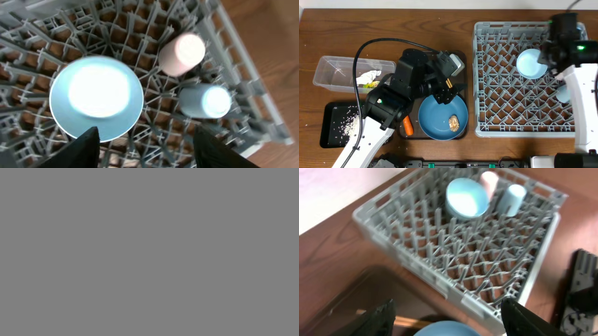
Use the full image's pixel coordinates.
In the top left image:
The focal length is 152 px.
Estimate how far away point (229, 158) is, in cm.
6.1
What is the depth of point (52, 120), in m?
0.303
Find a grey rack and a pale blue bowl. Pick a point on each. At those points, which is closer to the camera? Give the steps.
Grey rack: at (154, 135), depth ≈ 33.0 cm
Pale blue bowl: at (96, 97), depth ≈ 22.6 cm
Compare the depths: 22.6 < 33.0
Closer to the camera: pale blue bowl
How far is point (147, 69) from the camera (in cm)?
34.3
